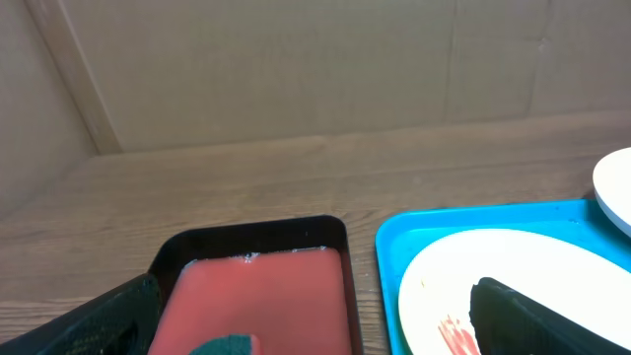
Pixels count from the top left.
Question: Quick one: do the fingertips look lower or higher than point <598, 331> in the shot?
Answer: The fingertips are higher in the shot.

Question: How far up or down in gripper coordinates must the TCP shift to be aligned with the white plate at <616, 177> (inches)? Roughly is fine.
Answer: The gripper's vertical error to the white plate at <616, 177>, expressed in its own frame, is 3 in down.

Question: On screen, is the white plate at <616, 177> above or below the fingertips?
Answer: In the image, the white plate at <616, 177> is above the fingertips.

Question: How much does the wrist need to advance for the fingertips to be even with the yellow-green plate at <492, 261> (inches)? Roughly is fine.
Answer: 6 in or so.

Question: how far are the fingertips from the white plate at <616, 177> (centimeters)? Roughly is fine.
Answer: 41 cm in a straight line.

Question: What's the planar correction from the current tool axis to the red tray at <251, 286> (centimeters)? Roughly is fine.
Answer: To center the red tray at <251, 286> on the tool axis, the gripper moves 6 cm to the left and 16 cm down.

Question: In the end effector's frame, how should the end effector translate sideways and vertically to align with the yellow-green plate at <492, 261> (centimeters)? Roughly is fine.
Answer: Move 16 cm to the right and 13 cm down.

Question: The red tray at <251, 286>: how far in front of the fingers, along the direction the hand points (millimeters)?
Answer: The red tray at <251, 286> is 163 mm ahead.

